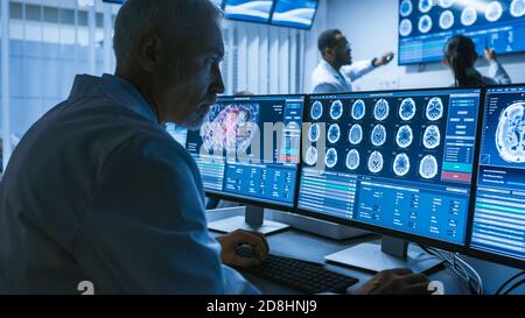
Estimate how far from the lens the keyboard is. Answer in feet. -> 5.4 feet, roughly.
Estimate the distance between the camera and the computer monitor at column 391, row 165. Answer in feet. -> Roughly 5.7 feet from the viewpoint.
